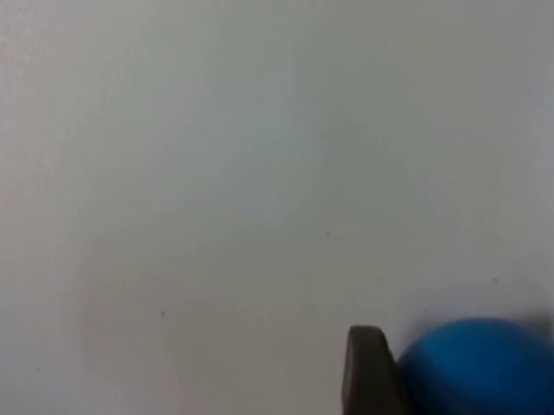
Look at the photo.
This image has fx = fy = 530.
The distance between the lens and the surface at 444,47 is 5 in.
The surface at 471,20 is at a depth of 5 in.
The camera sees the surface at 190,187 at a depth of 5 in.
